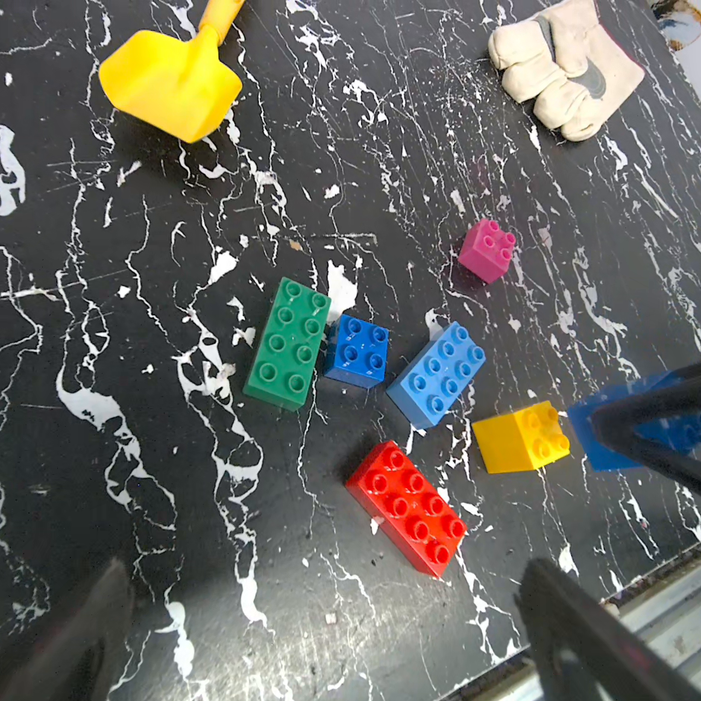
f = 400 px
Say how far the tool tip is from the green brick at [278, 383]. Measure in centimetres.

12.3

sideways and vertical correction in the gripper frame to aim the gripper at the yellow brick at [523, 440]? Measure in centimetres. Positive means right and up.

(+11.3, -5.9)

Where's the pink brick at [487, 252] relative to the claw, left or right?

right

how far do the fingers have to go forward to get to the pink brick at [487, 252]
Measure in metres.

0.231

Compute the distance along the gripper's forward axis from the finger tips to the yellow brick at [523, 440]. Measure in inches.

4.9

